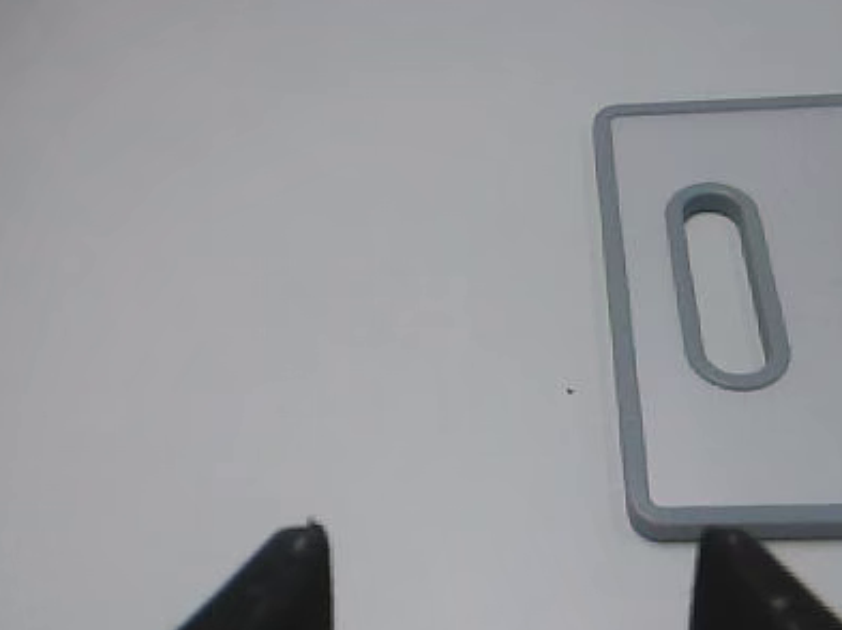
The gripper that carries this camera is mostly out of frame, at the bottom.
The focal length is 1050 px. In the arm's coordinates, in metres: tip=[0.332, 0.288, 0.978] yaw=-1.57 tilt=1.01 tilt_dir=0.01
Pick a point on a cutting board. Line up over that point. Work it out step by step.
Cutting board: at (626, 384)
Spot straight below the gripper: below the image
Gap right in the image ~ 0.046 m
Gap up in the image ~ 0.183 m
Image right, in the arm's axes = (cos(yaw), sin(yaw)) = (cos(-1.57), sin(-1.57)) = (0.001, -1.000)
Image up, in the arm's axes = (-sin(yaw), cos(yaw)) = (1.000, 0.001)
Move = gap right * image right + gap up * image up = 0.046 * (0.001, -1.000) + 0.183 * (1.000, 0.001) = (0.183, -0.046) m
New position = tip + move = (0.332, 0.288) + (0.183, -0.046) = (0.515, 0.242) m
Distance to move = sqrt(0.183**2 + (-0.046)**2) = 0.189 m
Lined up before moving (within 0.02 m)? 0.189 >= 0.02, so no
